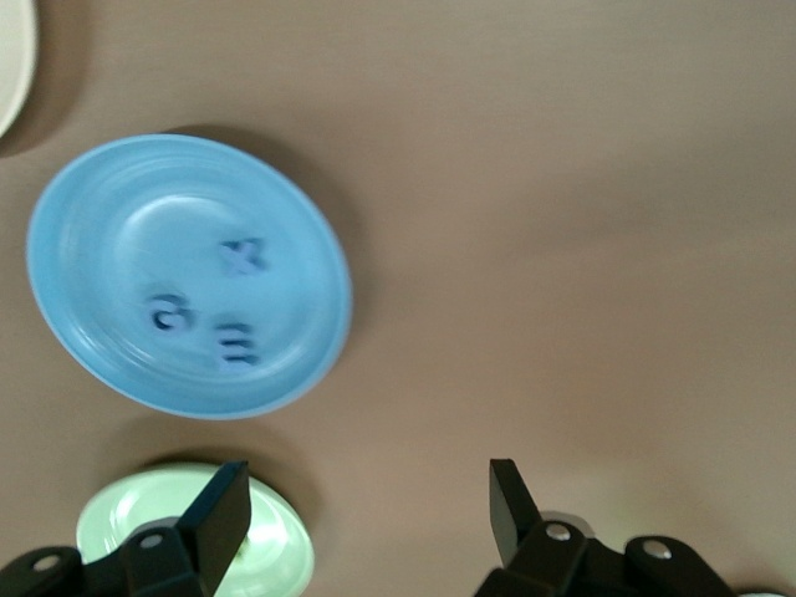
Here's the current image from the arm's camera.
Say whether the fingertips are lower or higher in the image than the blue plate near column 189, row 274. Lower.
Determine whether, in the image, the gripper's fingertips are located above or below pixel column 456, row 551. Above.
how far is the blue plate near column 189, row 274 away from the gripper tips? Roughly 21.9 cm.
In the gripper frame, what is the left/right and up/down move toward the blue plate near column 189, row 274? 12.9 cm left; 5.9 cm up.
